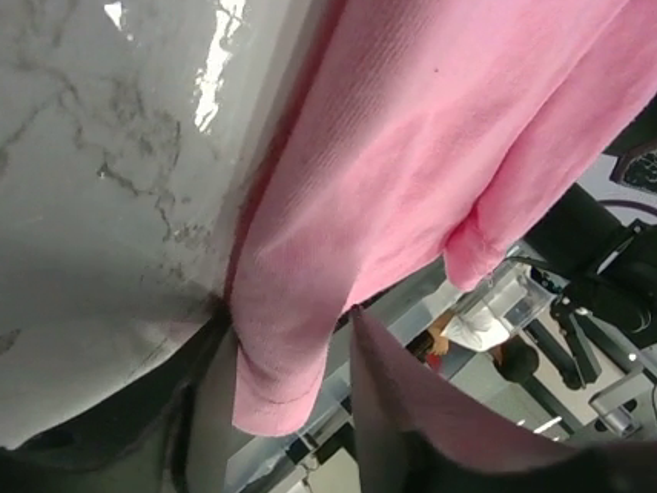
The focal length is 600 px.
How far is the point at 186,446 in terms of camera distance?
0.081 m

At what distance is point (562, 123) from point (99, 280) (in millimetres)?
160

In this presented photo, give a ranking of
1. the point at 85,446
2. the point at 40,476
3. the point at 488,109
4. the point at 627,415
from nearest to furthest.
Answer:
the point at 40,476, the point at 85,446, the point at 488,109, the point at 627,415

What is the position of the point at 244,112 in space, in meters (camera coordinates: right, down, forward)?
(-0.012, -0.018, 0.083)

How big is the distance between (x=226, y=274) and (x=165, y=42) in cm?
7.3

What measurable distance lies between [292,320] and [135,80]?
0.084 m

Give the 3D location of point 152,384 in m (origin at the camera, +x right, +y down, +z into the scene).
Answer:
(-0.028, 0.022, 0.094)

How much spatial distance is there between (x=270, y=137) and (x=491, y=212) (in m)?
0.144

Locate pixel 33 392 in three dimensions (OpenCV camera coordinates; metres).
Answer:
(-0.051, 0.025, 0.101)

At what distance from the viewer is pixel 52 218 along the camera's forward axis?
69mm

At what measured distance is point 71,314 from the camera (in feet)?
0.295

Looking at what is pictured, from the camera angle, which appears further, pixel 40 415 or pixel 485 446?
pixel 40 415

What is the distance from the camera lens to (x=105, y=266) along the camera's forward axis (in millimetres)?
87

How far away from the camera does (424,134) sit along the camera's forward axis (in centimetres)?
12.9

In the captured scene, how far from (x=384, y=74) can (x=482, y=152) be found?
0.095 m

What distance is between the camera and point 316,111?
0.296 ft

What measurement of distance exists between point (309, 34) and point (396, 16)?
12 mm

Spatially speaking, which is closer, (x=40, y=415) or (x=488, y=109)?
(x=40, y=415)

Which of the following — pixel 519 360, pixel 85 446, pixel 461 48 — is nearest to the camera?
pixel 85 446

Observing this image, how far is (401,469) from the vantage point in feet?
0.224

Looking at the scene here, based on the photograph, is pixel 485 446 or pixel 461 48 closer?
pixel 485 446

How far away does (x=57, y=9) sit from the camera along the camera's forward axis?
4.8 cm

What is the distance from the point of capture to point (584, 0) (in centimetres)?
13.1
